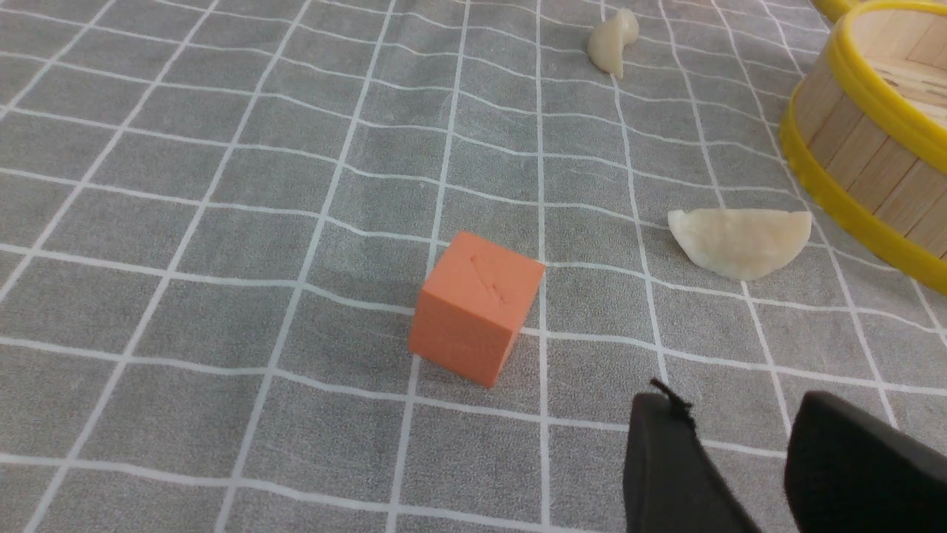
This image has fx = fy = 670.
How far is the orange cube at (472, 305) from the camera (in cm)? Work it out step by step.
True span ≈ 4.8 cm
Endpoints: (445, 367), (500, 246)
Span in the image = √((500 − 445)² + (367 − 246)²) = 133 px
Distance = focal length × true span ÷ span in the image = 670 × 4.8 ÷ 133 = 24.2 cm
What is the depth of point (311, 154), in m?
0.311
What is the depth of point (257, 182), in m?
0.292
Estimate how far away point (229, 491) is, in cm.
19.8
